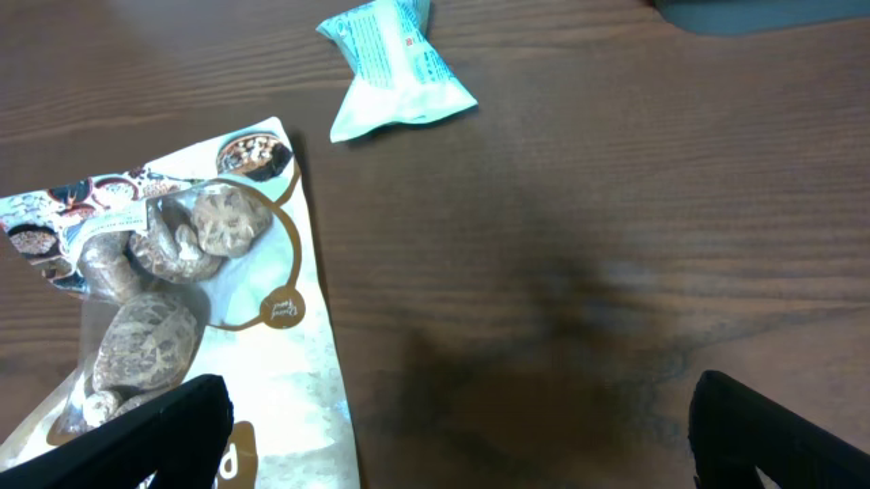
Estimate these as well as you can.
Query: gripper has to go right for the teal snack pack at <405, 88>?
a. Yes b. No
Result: b. No
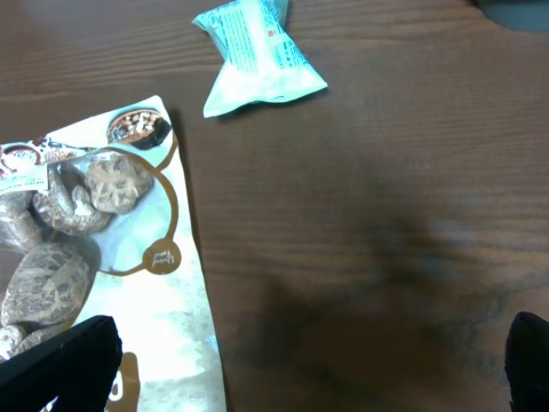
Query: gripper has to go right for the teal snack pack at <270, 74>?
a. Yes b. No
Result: b. No
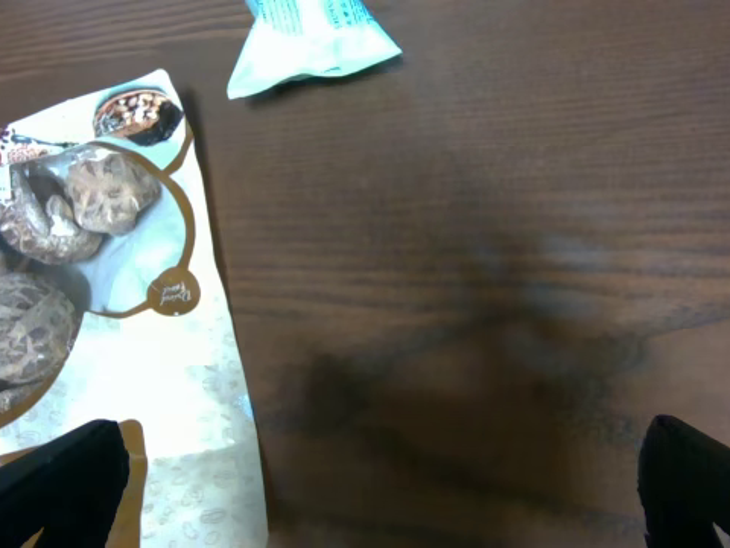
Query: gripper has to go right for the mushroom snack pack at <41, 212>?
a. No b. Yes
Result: a. No
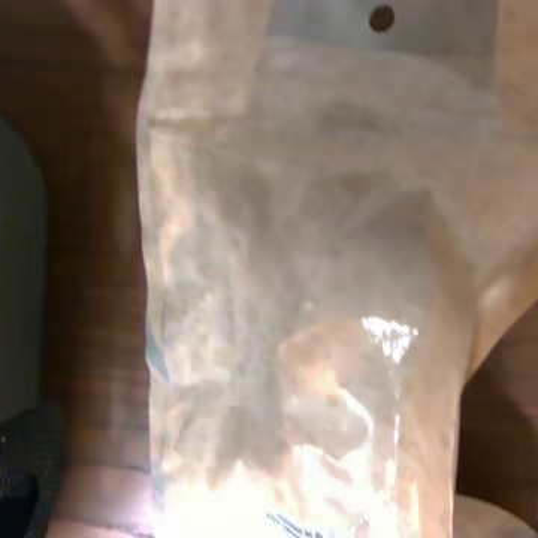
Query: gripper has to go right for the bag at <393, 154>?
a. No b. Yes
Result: b. Yes
